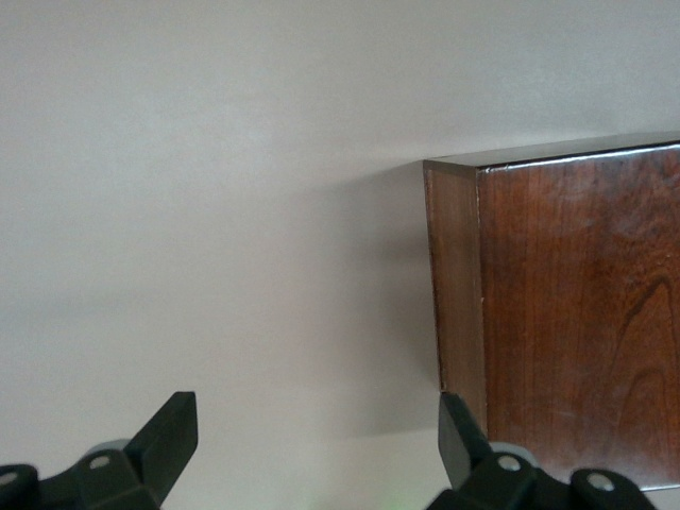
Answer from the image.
What is the distance between the camera and the surface at (426, 194)? Measure in mm. Answer: 536 millimeters
From the viewpoint of this shot, is the surface at (320, 330) under 200 millimeters away? Answer: nope
Out of the surface at (457, 361) and the surface at (407, 459), which is closer in? Answer: the surface at (457, 361)
